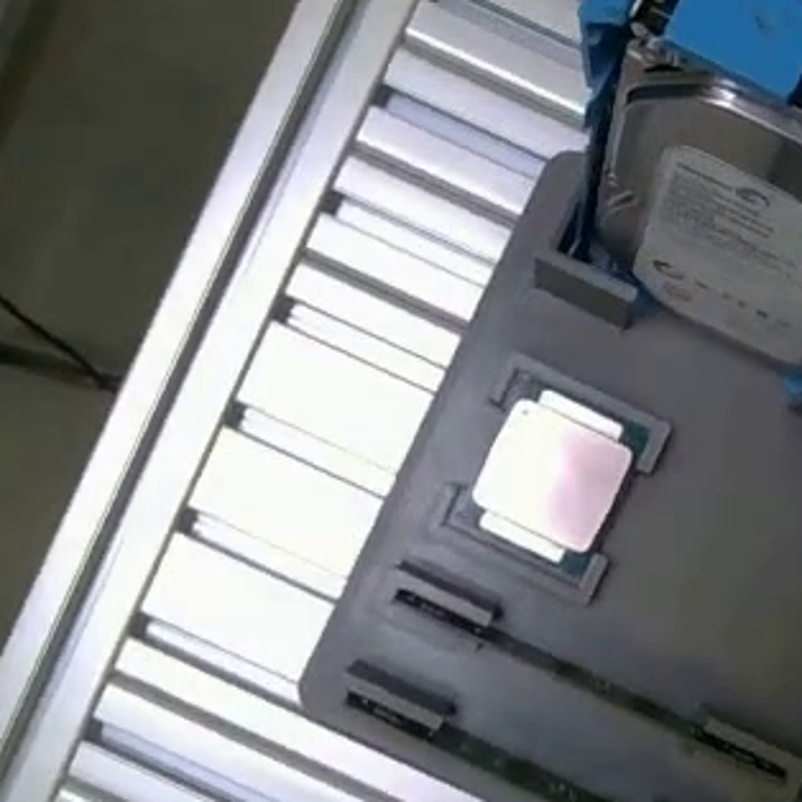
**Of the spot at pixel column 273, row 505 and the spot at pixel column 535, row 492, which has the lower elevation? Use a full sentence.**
Of the spot at pixel column 273, row 505 and the spot at pixel column 535, row 492, the spot at pixel column 273, row 505 is lower.

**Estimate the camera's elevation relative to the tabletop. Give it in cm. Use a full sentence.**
The lens's height over the tabletop is 34 cm.

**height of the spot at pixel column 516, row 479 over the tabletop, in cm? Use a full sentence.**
The spot at pixel column 516, row 479 is 2 cm above the tabletop.

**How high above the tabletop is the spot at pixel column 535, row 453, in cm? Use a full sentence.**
Measured up from the tabletop, the spot at pixel column 535, row 453 is at 2 cm.

